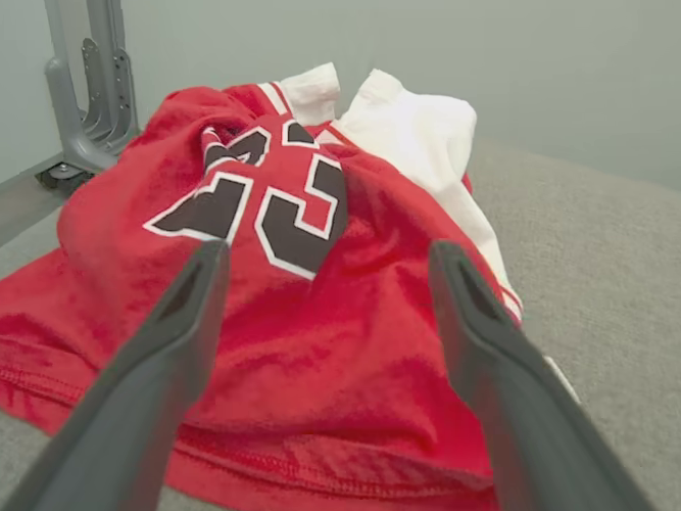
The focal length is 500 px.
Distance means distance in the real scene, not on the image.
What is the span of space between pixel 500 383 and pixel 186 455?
6.11 inches

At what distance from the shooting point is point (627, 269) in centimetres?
33.9

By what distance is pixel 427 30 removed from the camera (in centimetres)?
60.1

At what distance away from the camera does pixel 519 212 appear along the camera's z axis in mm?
380

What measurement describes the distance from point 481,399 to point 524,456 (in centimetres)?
1.5

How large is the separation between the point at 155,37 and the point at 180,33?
0.141 feet

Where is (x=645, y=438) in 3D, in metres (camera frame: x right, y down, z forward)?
(0.139, 0.083, 0.234)

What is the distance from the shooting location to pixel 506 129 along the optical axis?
650 mm

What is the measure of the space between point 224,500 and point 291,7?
0.600 m

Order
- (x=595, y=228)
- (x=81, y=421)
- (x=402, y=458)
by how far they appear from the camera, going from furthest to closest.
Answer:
(x=595, y=228) > (x=402, y=458) > (x=81, y=421)

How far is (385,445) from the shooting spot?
7.49 inches

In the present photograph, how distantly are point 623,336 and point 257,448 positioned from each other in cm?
21.2

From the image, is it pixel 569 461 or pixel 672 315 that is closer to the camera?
pixel 569 461

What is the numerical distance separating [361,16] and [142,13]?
0.321 metres

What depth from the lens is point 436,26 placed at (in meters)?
0.596

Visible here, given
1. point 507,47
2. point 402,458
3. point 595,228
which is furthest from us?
point 507,47

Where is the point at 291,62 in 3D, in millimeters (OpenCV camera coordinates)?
(-67, -265, 669)

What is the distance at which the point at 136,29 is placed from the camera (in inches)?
27.34

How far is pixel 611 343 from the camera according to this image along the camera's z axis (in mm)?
280

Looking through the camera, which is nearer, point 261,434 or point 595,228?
point 261,434

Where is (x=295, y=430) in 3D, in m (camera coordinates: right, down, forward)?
(-0.017, 0.066, 0.191)

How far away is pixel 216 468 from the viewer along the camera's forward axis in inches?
7.61

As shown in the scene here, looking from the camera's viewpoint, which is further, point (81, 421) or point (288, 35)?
point (288, 35)
